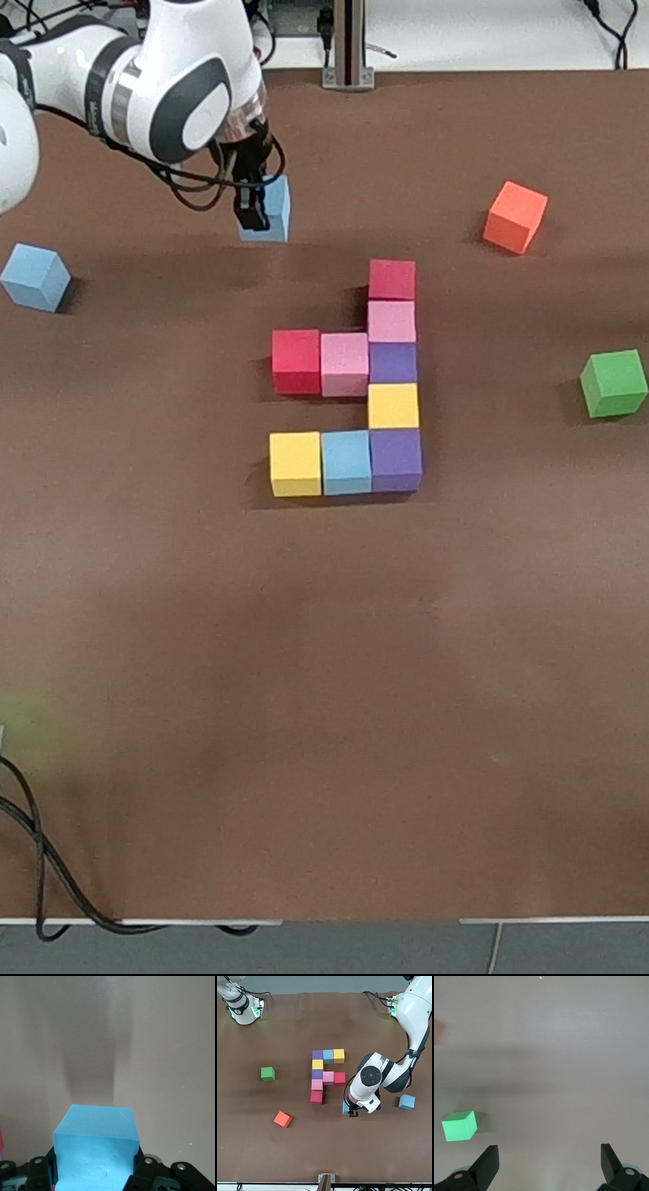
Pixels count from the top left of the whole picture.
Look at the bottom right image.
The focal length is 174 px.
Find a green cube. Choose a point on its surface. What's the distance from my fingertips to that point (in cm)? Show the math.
Where the fingertips would meet: at (550, 1147), depth ~ 16.4 cm
Green cube: at (459, 1126), depth ~ 45.7 cm
Forward = object depth - fingertip depth = 45.7 - 16.4 = 29.3 cm
Right of the fingertips ~ -26.0 cm
Down from the fingertips ~ 5.2 cm
Total distance = sqrt(forward**2 + right**2 + down**2) = sqrt(29.3**2 + (-26.0)**2 + 5.2**2) = 39.5 cm
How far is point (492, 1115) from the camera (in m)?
0.521
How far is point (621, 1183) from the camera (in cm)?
9.4
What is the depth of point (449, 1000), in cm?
42.9
